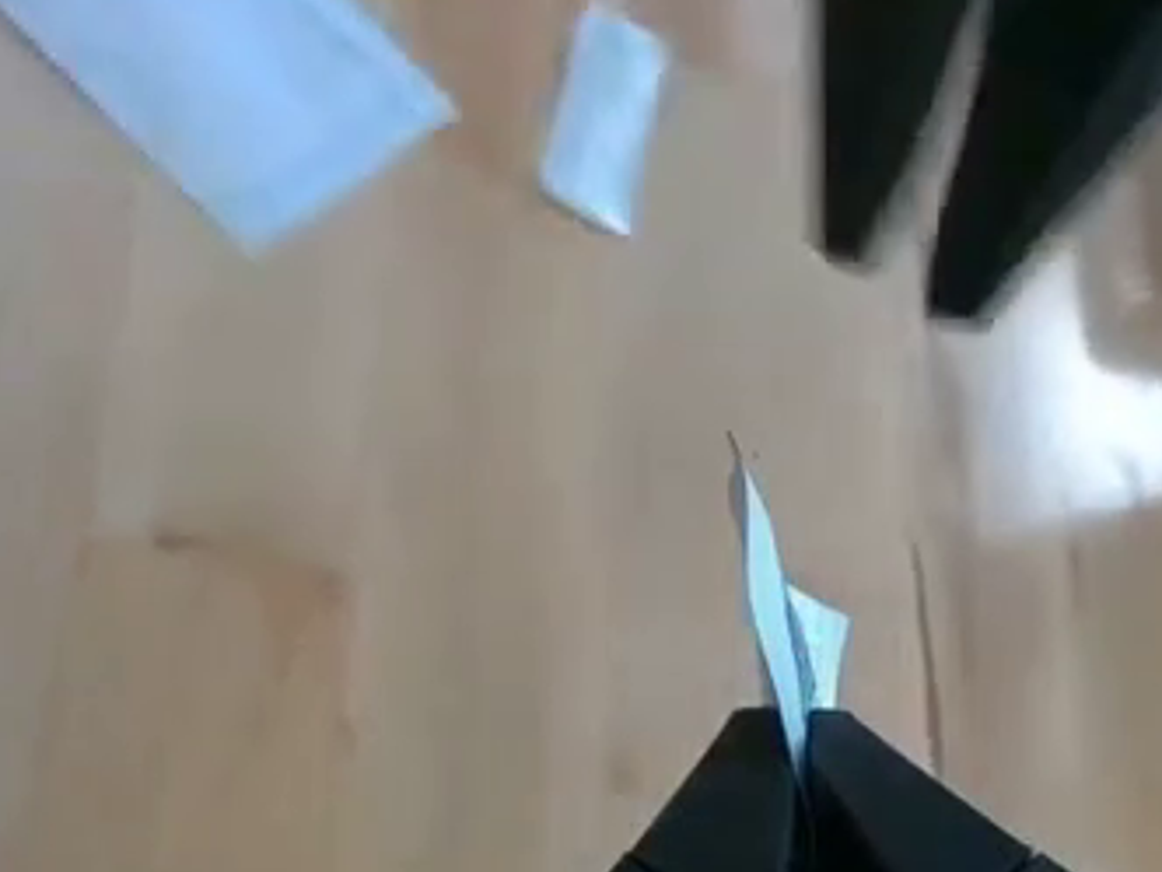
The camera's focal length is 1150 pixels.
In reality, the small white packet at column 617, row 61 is 22 mm wide.
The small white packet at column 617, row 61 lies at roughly 269 mm from the camera.
